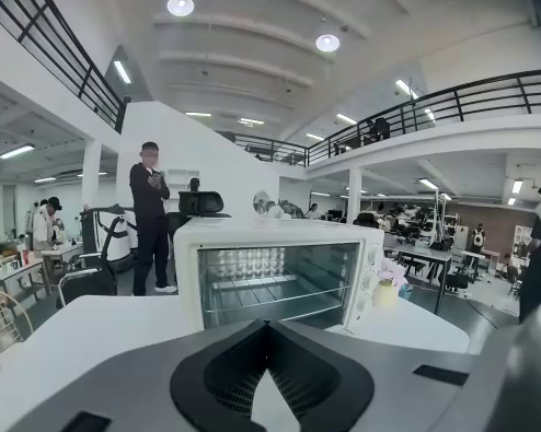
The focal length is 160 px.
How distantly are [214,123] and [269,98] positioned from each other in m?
3.120

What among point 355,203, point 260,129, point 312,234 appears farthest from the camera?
point 260,129

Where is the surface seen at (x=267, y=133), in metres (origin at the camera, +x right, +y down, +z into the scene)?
(-0.144, -4.754, 9.224)

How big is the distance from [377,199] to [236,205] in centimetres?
379.9

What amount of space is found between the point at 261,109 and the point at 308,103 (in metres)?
2.357

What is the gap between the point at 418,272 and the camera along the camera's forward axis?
327.5cm

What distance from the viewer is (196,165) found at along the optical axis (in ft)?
11.971

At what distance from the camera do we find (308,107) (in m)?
6.512

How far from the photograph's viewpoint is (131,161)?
10.114ft

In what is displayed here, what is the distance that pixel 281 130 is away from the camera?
897.1 centimetres

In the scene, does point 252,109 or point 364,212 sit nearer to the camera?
point 364,212

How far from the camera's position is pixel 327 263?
16.60 inches

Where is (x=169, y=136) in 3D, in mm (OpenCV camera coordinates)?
(-2327, -1928, 3385)

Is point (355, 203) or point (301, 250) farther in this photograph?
point (355, 203)

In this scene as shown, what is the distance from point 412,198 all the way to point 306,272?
399.3cm

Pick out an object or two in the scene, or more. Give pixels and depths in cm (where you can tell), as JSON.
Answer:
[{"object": "oven", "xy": [277, 275], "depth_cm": 54.0}, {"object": "person", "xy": [150, 213]}]

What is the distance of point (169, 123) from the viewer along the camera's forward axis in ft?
11.084

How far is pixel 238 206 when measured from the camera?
13.643 ft
